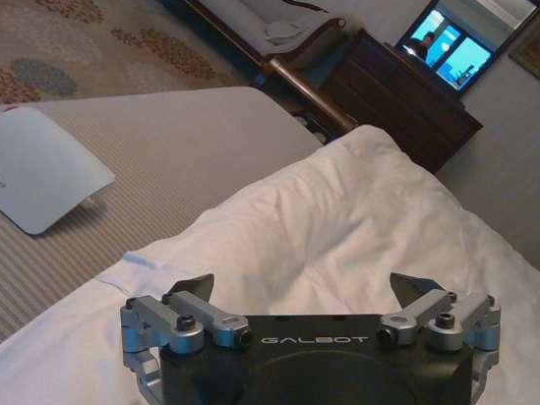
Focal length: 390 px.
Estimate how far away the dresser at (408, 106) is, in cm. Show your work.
Real size ≈ 109.2 cm
Edge pixels: (342, 59), (462, 144)
Apparent size = √((462 - 342)² + (144 - 59)²) = 147 px
Depth = focal length · real size / apparent size = 390 · 109.2 / 147 = 289.7 cm
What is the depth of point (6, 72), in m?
1.457
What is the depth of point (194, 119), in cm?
111.5
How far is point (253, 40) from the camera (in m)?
2.886
